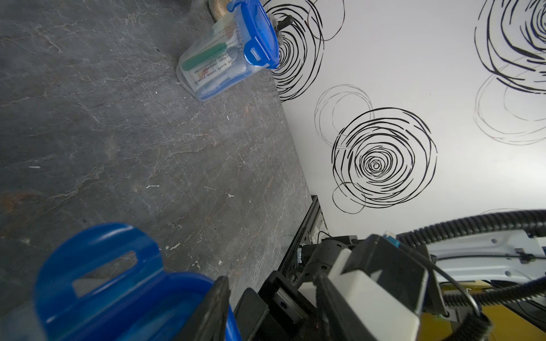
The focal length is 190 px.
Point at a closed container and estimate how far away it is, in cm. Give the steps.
Pixel: (216, 65)
Edge pixels: (176, 69), (273, 25)
Size in pixels = sqrt((273 - 176)**2 + (69 - 25)**2) = 107 px
True size ~ 15.9 cm
Distance from the camera = focal length * true size / size in pixels = 190 * 15.9 / 107 = 28.2 cm
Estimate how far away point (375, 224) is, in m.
0.71
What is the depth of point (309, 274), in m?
0.19
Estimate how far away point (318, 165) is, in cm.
73.4
